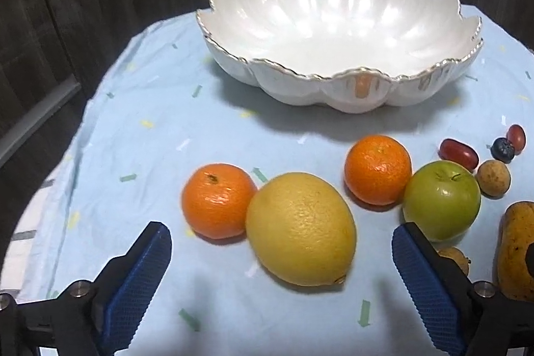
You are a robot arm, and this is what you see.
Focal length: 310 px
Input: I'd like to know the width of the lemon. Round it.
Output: 5 centimeters.
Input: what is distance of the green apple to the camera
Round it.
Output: 15 centimeters.
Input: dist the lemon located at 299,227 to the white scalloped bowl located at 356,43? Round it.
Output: 27 centimeters.
